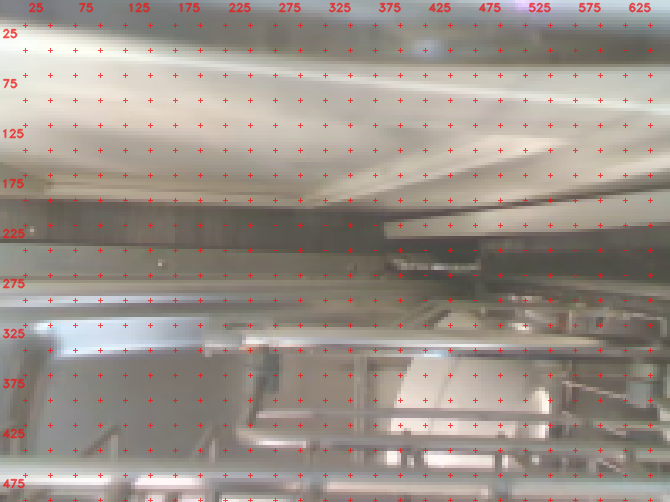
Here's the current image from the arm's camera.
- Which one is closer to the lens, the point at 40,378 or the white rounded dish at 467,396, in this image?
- the point at 40,378
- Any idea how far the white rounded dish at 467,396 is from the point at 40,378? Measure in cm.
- 26.5 centimetres
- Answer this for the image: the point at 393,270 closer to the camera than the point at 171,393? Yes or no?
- no
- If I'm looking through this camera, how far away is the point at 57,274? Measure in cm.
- 40.4 centimetres
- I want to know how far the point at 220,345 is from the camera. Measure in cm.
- 25.5 centimetres
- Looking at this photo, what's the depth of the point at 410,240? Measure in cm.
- 66.7 centimetres
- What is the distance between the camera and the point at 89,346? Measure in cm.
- 40.8 centimetres
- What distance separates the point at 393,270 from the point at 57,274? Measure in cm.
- 25.3 centimetres
